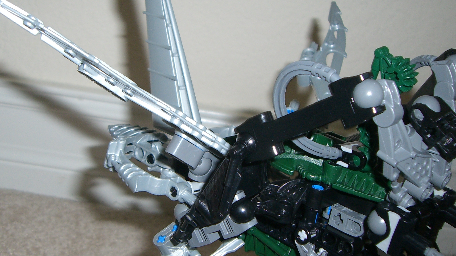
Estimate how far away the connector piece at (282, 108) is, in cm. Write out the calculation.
Endpoints: (310, 61), (310, 153)
True size ≈ 3.7 cm
Size in the image = 153 - 61 = 92 px
Focal length ≈ 680 px
Depth = focal length · true size / size in the image = 680 · 3.7 / 92 = 27.3 cm
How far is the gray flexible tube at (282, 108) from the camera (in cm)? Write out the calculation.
Endpoints: (309, 60), (309, 153)
True size ≈ 3.6 cm
Size in the image = 153 - 60 = 93 px
Depth = focal length · true size / size in the image = 680 · 3.6 / 93 = 26.3 cm
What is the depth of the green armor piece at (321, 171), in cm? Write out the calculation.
Endpoints: (270, 160), (386, 196)
True size ≈ 5.2 cm
Size in the image = √((386 - 270)² + (196 - 160)²) = 121 px
Depth = focal length · true size / size in the image = 680 · 5.2 / 121 = 29.2 cm
